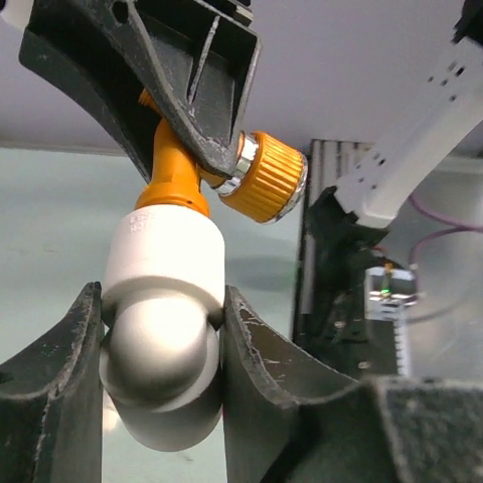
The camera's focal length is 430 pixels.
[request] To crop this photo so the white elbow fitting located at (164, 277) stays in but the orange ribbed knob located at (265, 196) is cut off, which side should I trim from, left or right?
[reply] Right
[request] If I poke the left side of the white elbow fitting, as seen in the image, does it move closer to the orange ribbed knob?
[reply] Yes
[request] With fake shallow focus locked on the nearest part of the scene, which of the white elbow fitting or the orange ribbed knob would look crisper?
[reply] The white elbow fitting
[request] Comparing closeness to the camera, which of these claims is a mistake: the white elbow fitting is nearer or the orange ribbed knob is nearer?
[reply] The orange ribbed knob is nearer
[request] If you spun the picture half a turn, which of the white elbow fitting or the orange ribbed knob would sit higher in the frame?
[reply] The white elbow fitting
